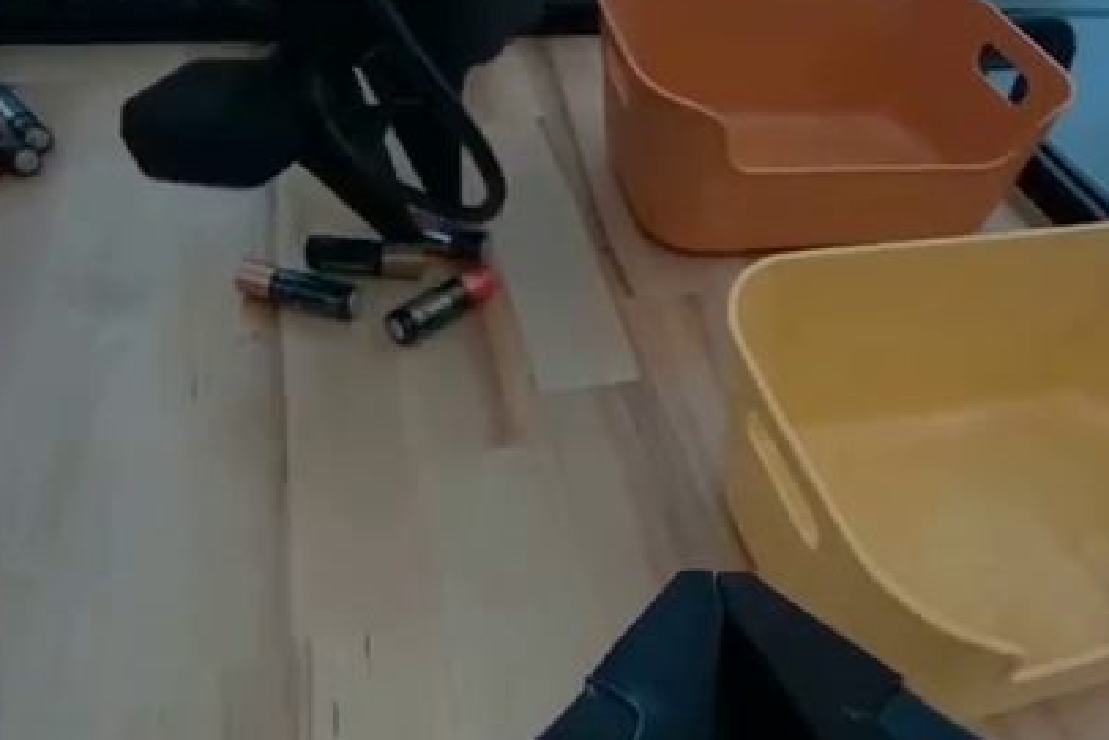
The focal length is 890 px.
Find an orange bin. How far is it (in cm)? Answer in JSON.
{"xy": [812, 121], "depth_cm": 50.0}
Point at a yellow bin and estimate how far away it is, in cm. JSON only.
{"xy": [1042, 495], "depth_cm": 33.0}
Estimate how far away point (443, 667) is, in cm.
26.0
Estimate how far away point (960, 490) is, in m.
0.328
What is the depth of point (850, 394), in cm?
32.5
